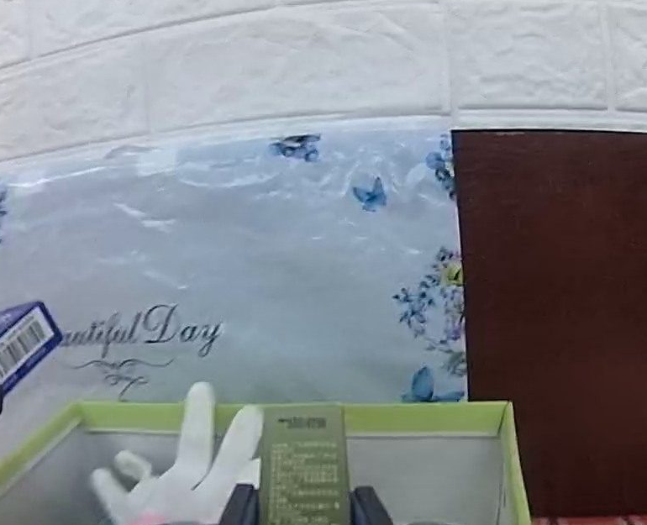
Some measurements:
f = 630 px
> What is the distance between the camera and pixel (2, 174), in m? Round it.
0.44 m
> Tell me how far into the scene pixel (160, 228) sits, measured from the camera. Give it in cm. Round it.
40 cm
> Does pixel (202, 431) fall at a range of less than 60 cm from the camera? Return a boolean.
True
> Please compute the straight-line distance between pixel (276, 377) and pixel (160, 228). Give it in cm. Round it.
12 cm
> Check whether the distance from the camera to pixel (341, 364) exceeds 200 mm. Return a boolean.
True
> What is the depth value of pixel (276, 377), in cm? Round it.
40 cm
